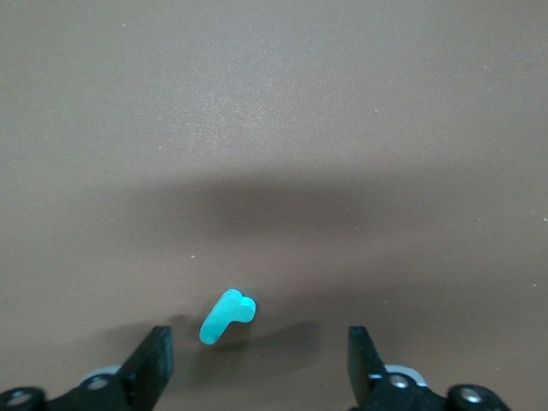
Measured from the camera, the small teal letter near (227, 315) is 15.5 cm away.
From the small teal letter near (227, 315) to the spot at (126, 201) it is 6.6 cm.
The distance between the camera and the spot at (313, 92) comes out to 14.9 cm.
